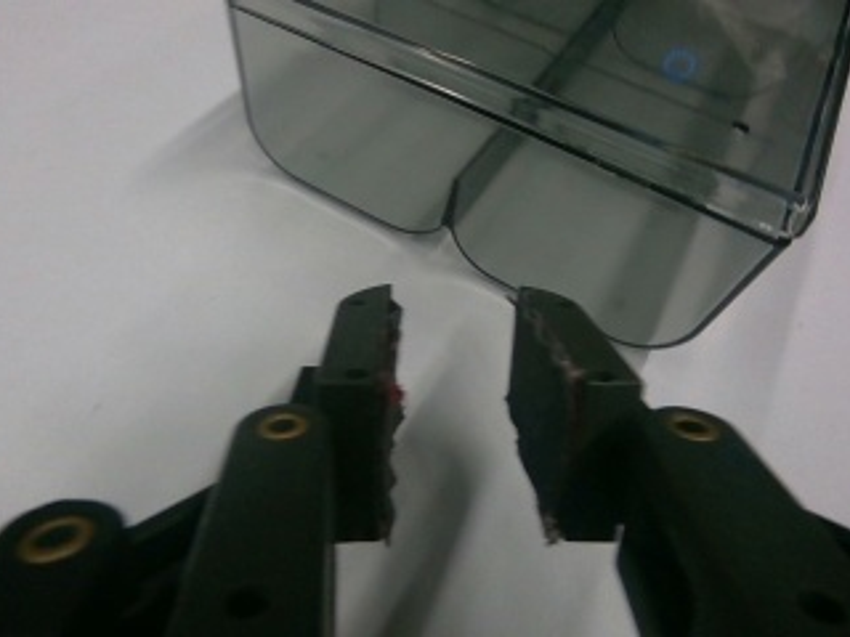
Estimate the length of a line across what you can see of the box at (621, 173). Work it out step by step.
True size ≈ 11.8 cm
Endpoints: (290, 173), (822, 173)
Size in the image = 822 - 290 = 532 px
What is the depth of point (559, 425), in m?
0.078
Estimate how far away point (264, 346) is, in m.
0.130
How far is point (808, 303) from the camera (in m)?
0.152
